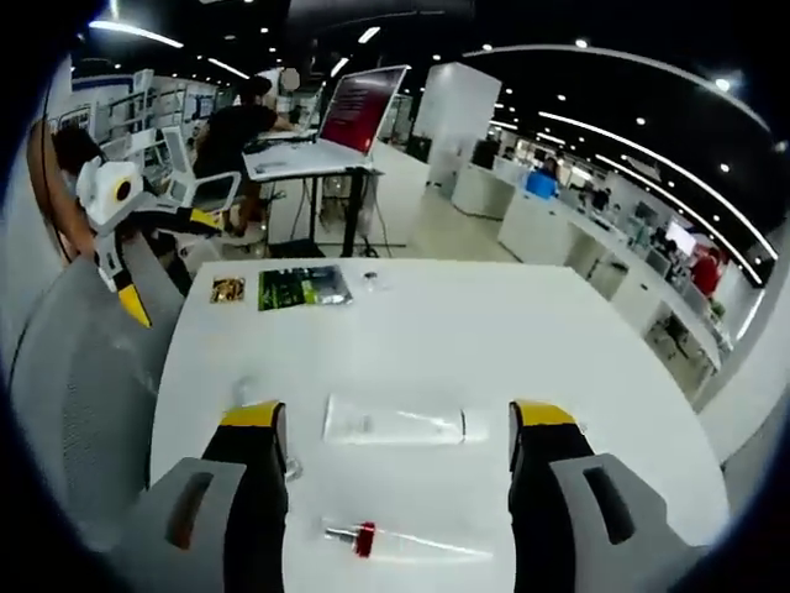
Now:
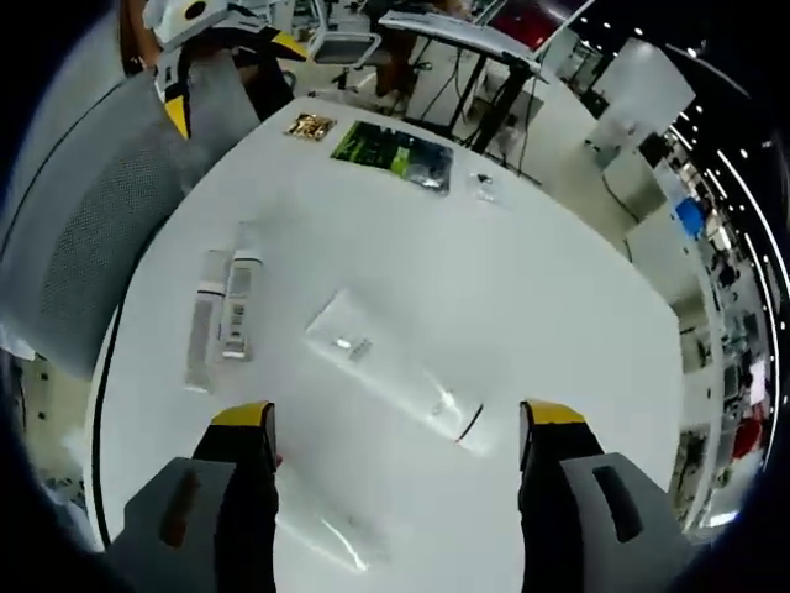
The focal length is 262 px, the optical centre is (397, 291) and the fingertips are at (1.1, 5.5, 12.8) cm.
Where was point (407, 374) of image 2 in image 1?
[406, 422]
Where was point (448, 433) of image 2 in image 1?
[453, 439]
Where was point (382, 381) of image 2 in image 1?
[393, 435]
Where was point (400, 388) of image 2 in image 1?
[407, 433]
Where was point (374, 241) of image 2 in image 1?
[327, 356]
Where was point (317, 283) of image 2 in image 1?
[310, 400]
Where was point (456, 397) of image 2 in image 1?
[443, 417]
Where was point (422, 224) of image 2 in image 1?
[352, 328]
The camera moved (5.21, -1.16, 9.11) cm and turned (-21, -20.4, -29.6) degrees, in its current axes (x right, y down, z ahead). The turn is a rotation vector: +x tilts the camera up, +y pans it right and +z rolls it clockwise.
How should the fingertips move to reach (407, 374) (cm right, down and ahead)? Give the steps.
In image 1: (406, 422)
Lens distortion: too large to triangulate
Estimated depth ≈ 22.2 cm
Right of the camera ≈ 0.9 cm
Down from the camera ≈ 7.3 cm
From the fingertips = (right, down, depth) - fingertips = (0.9, 7.3, 22.2) - (1.1, 5.5, 12.8) = (-0.2, 1.8, 9.4) cm
Between the fingers? no
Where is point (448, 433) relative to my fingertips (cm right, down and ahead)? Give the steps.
In image 1: (453, 439)
Lens distortion: too large to triangulate
Estimated depth ≈ 20.9 cm
Right of the camera ≈ 4.6 cm
Down from the camera ≈ 12.8 cm
From the fingertips = (right, down, depth) - fingertips = (4.6, 12.8, 20.9) - (1.1, 5.5, 12.8) = (3.5, 7.3, 8.1) cm
Between the fingers? no
